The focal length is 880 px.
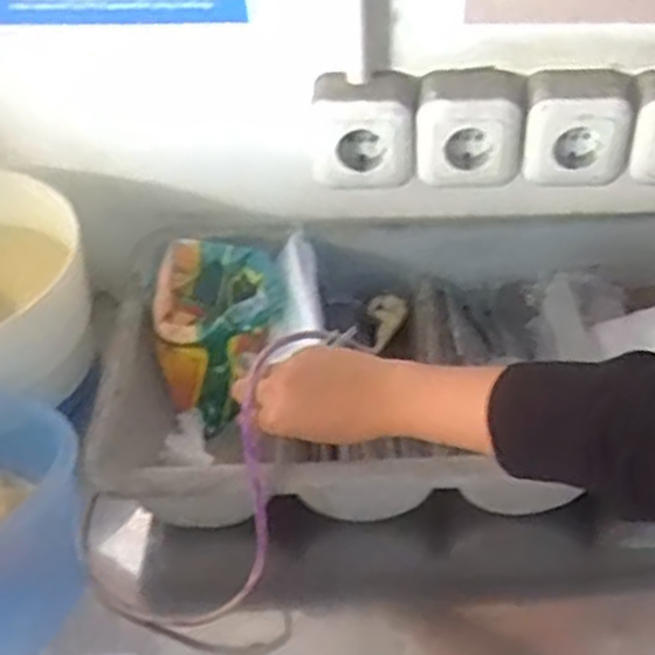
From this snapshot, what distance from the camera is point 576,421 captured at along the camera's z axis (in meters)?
0.460

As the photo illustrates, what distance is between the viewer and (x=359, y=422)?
56.9 cm

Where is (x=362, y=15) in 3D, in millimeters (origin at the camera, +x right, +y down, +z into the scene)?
(27, -235, 670)

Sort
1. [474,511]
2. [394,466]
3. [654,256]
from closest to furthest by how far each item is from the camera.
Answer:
[394,466]
[474,511]
[654,256]

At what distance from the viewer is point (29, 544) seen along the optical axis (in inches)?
23.43

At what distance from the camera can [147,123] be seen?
758 mm

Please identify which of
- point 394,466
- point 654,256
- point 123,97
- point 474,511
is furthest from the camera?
point 654,256

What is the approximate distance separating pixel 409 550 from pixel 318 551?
0.073 meters

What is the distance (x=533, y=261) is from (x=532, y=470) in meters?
0.380

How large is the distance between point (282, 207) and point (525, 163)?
21.9cm

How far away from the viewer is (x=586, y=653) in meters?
0.729

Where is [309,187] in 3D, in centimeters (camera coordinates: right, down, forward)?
(-1.4, -11.9, 76.0)

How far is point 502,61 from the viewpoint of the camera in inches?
28.11

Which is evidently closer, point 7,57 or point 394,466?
point 394,466

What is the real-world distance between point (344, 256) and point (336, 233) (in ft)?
0.073

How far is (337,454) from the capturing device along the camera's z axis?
2.115 ft

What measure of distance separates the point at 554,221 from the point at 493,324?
142 millimetres

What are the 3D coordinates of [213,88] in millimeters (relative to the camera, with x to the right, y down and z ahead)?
(-90, -192, 724)

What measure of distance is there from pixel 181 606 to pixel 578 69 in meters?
0.555

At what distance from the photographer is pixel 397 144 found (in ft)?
2.295

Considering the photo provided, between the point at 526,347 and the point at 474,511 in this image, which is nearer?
the point at 474,511

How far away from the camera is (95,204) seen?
32.89 inches

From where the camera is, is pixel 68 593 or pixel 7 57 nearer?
pixel 68 593
